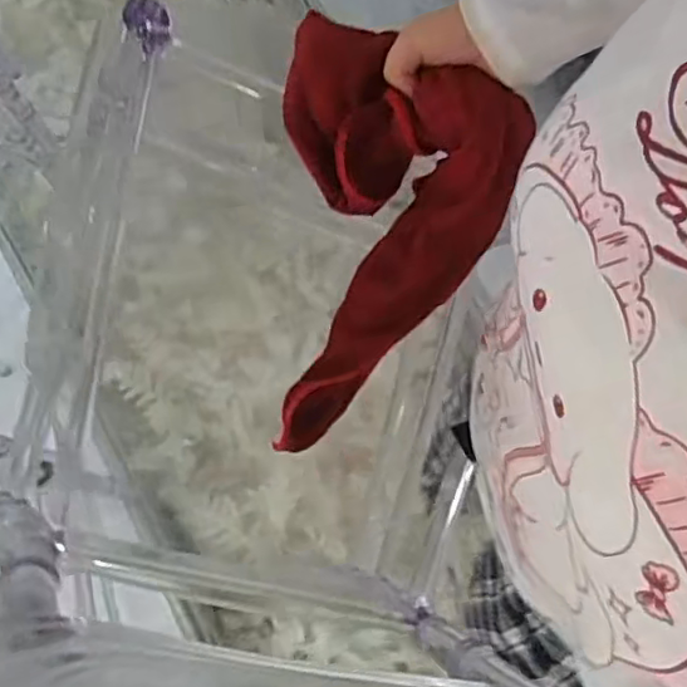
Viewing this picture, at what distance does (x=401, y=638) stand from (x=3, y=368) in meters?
1.24

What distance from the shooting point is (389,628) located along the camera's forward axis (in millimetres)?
500

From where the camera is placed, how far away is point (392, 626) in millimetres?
501

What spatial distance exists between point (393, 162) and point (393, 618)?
1.019 feet

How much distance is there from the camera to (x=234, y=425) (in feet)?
5.09

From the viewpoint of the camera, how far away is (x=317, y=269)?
1.60 m

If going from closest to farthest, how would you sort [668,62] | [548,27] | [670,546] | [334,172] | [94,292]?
[670,546]
[668,62]
[548,27]
[334,172]
[94,292]

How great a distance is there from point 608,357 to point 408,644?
32.7 cm

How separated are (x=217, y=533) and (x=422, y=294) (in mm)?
1107

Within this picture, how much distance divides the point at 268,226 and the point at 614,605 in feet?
4.82

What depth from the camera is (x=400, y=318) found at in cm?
48.8

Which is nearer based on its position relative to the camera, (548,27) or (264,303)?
(548,27)

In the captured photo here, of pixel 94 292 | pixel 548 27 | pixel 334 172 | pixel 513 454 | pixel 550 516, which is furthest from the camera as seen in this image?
pixel 94 292

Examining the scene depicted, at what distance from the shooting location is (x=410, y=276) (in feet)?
1.60

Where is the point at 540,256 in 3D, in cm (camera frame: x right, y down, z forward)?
(7.2, -3.2, 27.1)

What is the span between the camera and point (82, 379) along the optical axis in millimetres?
1459

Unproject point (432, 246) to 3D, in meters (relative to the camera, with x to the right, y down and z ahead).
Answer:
(0.059, -0.064, 0.489)

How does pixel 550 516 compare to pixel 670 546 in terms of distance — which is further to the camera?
pixel 550 516

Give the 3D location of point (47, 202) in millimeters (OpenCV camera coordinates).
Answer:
(-661, -314, 1630)

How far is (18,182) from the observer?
1.43 m

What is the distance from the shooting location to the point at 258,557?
1428mm

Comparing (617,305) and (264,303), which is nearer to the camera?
(617,305)

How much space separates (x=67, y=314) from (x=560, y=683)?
1187 millimetres
